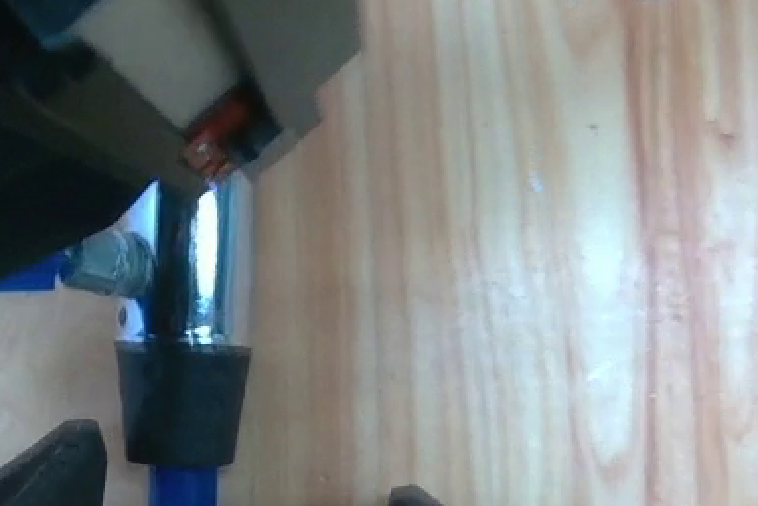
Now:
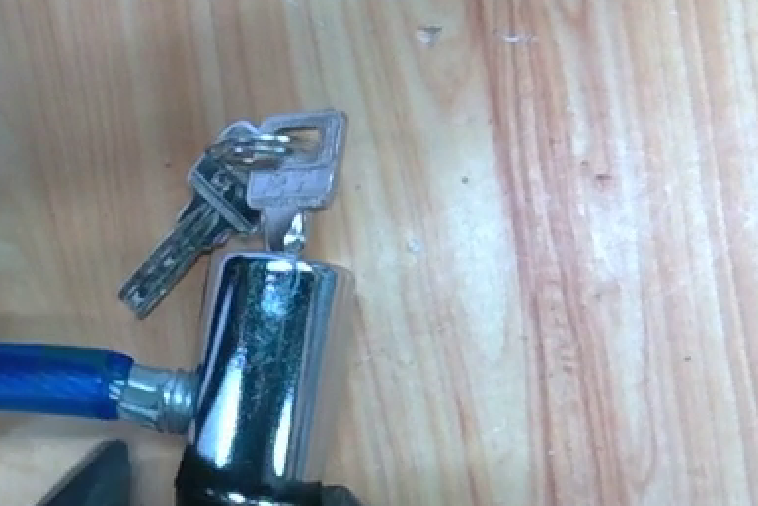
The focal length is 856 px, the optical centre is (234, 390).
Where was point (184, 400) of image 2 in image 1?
moved
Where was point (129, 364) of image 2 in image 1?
moved
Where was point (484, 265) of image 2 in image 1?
[605, 211]
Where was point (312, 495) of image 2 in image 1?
moved
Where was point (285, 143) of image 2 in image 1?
moved
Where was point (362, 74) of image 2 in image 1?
[501, 15]
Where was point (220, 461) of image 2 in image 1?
moved
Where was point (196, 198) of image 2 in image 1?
moved
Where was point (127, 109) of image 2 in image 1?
hidden
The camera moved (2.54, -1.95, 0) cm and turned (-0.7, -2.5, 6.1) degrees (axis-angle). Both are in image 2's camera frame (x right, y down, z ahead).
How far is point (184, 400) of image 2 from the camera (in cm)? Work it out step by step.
In image 1: it moved, so can't triangulate
Depth: about 14.9 cm
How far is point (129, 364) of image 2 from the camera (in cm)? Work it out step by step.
In image 1: it moved, so can't triangulate
Depth: about 15.3 cm
